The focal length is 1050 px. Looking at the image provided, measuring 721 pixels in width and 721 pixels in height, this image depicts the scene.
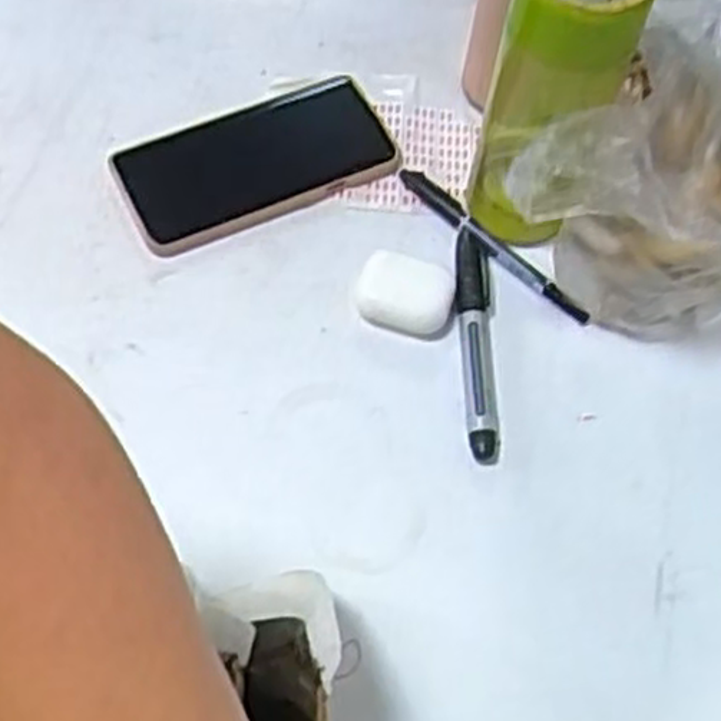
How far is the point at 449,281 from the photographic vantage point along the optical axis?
23.95 inches

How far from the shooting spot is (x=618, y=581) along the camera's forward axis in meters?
0.536

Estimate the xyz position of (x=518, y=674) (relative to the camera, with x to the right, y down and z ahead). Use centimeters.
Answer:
(7.6, 15.1, 51.1)

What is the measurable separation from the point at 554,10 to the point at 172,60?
0.303 meters

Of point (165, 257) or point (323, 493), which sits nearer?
point (323, 493)

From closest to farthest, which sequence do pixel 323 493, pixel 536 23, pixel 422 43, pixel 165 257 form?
pixel 536 23, pixel 323 493, pixel 165 257, pixel 422 43

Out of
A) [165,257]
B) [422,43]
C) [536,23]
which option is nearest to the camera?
[536,23]

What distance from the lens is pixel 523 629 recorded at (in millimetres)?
521

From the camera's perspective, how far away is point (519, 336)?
0.596 metres

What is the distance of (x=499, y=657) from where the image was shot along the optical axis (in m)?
0.514

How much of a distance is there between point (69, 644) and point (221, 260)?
380 millimetres

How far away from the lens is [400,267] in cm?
60.9

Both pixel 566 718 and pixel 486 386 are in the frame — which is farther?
pixel 486 386

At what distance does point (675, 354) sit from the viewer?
0.605 metres

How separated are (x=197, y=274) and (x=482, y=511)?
0.211 meters

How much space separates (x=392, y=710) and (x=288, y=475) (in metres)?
0.129

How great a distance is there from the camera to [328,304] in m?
0.600

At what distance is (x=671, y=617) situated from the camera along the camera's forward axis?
530 mm

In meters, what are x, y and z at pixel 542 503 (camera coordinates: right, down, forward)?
(0.096, 0.075, 0.555)

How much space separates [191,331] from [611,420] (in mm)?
238

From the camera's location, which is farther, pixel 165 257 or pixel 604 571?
pixel 165 257

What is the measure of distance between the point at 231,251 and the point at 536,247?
18.2 centimetres

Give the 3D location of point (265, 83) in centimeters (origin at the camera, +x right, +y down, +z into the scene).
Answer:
(-6.1, -18.0, 68.1)
